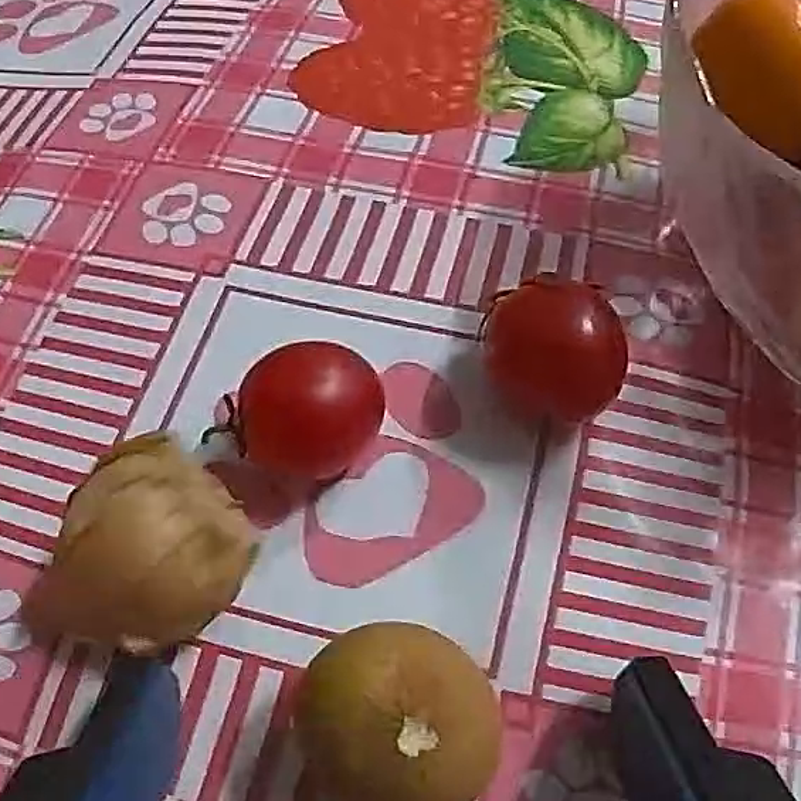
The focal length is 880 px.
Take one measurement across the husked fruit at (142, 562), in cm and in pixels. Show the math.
Real span ≈ 2.6 cm
Edge pixels: (67, 502), (213, 619)
Span in pixels = sqrt((213 - 67)^2 + (619 - 502)^2) = 187 px
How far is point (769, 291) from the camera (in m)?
0.128
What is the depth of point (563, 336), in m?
0.133
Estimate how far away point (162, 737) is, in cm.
10.3
